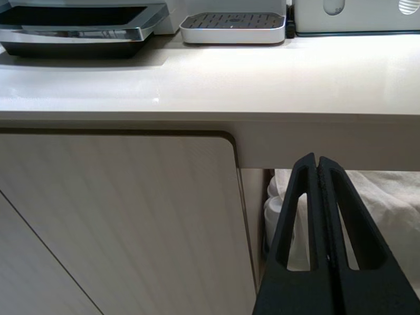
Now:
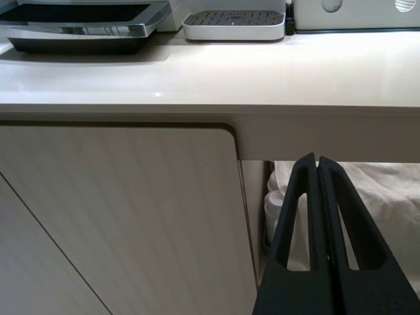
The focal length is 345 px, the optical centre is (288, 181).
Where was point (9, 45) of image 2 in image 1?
[1, 49]
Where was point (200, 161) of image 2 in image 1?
[198, 169]
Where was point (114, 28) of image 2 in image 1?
[110, 31]
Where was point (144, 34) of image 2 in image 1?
[140, 37]
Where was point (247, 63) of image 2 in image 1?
[247, 68]
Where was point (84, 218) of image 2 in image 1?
[79, 226]
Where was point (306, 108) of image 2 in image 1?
[307, 116]
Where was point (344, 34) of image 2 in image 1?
[346, 37]
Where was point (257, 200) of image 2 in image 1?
[256, 206]
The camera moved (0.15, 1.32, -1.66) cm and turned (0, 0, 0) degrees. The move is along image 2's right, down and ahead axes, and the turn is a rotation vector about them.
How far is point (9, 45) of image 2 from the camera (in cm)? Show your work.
Match in image 1: (1, 49)
Lens distortion: small
Corrected for the turn = (1, 49) rotated by (0, 0, 0) degrees = (1, 49)
Disparity in x = 1 - 9 = -8 px, too small to triangulate
Estimated depth: about 64.2 cm
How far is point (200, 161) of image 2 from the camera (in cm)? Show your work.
Match in image 1: (198, 169)
Lens distortion: small
Corrected for the turn = (198, 169) rotated by (0, 0, 0) degrees = (198, 169)
Disparity in y = 169 - 161 = 8 px, too small to triangulate
Estimated depth: about 52.9 cm
